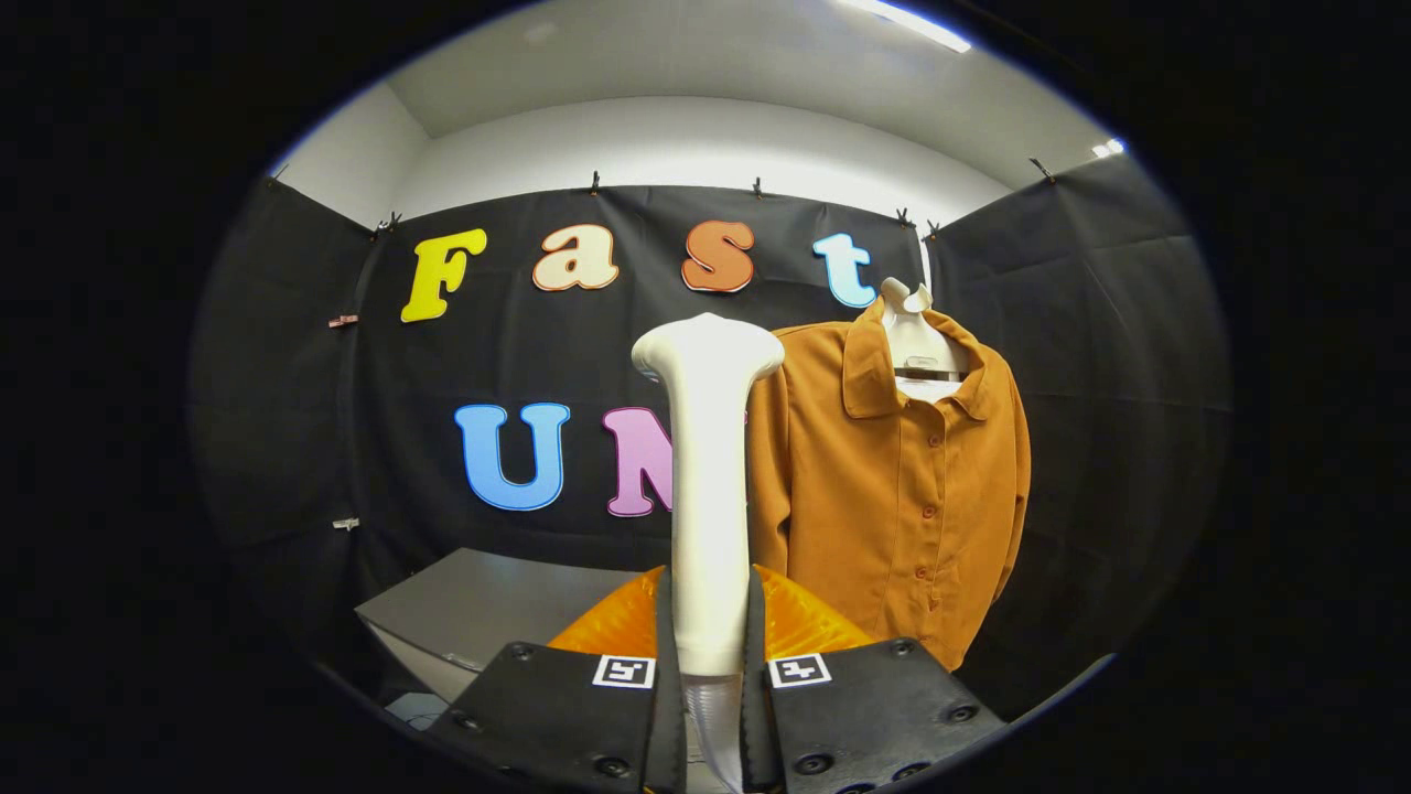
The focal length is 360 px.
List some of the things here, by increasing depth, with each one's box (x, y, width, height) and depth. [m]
- brown button-up shirt: [746, 299, 284, 371], 0.379 m
- white clothes hanger: [881, 278, 88, 123], 0.398 m
- blue letter U: [454, 403, 116, 108], 0.789 m
- black curtain: [352, 186, 570, 385], 0.814 m
- beige letter A: [532, 224, 86, 67], 0.867 m
- pink letter N: [603, 407, 69, 110], 0.884 m
- brown letter S: [682, 221, 72, 71], 0.949 m

